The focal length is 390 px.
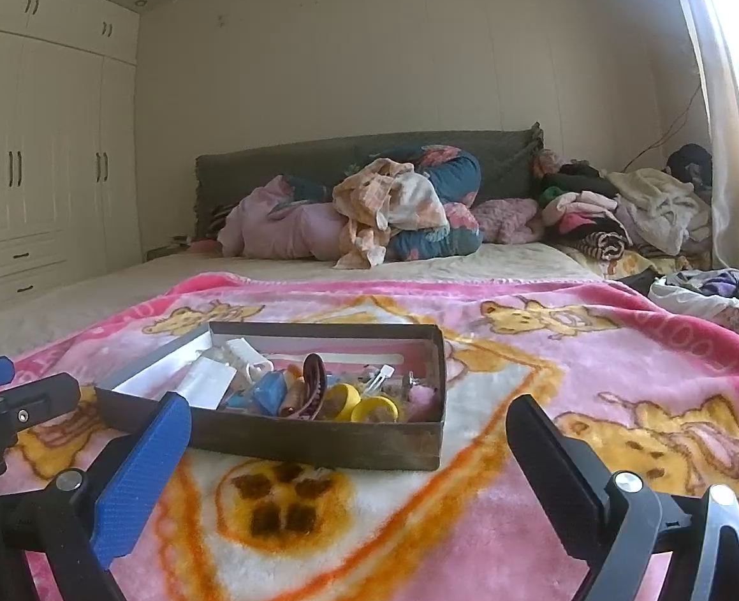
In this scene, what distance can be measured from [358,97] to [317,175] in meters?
0.598

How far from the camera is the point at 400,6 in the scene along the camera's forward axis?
199.9cm

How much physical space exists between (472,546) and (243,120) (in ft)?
8.997

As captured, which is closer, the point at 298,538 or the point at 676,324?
the point at 298,538

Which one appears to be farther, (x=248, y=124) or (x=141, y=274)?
(x=248, y=124)

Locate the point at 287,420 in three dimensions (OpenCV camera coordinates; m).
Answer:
(-0.054, 0.081, 0.251)

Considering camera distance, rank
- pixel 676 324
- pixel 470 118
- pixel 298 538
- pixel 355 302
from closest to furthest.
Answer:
pixel 298 538 < pixel 676 324 < pixel 355 302 < pixel 470 118

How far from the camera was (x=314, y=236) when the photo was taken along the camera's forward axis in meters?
1.402

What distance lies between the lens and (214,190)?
231.7 cm

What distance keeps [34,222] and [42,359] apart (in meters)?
2.133

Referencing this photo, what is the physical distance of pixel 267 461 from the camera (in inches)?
10.24

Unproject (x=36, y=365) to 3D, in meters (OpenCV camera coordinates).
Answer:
(-0.484, 0.100, 0.413)

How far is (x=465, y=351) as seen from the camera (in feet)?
1.544

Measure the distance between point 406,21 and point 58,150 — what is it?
2.447 metres

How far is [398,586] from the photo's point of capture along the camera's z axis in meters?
0.159

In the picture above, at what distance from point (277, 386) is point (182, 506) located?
133mm

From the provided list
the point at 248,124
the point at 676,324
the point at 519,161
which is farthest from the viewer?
the point at 248,124

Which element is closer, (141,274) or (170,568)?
(170,568)

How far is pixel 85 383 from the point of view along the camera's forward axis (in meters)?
0.383

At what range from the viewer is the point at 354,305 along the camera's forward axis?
70.1cm

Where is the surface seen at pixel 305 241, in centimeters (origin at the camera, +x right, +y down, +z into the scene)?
(-23.6, -21.9, 143.3)

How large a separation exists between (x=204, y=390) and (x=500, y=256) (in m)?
1.171

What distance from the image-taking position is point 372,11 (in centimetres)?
204.0
